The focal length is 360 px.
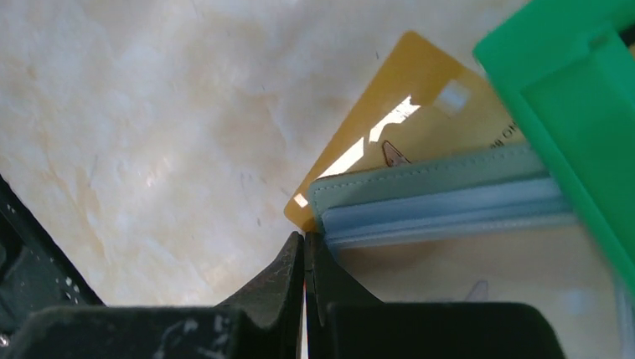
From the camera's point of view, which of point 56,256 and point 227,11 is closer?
point 227,11

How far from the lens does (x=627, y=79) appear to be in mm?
85

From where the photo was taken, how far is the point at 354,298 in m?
0.080

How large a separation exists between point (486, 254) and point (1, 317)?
29.1 cm

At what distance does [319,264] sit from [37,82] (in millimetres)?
179

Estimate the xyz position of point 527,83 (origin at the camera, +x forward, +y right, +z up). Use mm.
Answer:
(93, 54, 25)

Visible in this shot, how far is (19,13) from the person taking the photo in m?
0.176

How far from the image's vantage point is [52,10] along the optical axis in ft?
0.556

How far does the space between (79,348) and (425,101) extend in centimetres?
11.9

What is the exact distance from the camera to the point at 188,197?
0.552 feet

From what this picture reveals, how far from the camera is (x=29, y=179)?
202mm

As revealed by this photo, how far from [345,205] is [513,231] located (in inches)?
2.38

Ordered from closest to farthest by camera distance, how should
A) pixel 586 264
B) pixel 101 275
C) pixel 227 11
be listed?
pixel 586 264 < pixel 227 11 < pixel 101 275

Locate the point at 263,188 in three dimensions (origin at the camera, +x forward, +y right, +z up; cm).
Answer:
(15.4, -2.3, -0.4)

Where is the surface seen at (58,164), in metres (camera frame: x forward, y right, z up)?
(0.192, -0.138, 0.008)

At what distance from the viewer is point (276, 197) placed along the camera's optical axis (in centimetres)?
15.3

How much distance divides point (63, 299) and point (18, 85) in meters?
0.124

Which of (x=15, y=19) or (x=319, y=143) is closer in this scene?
(x=319, y=143)

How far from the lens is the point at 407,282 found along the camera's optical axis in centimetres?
14.2

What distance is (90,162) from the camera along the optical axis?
184 millimetres

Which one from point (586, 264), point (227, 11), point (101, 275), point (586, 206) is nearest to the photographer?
point (586, 206)

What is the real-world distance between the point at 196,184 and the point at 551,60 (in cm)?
14.0

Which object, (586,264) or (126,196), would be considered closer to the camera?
(586,264)
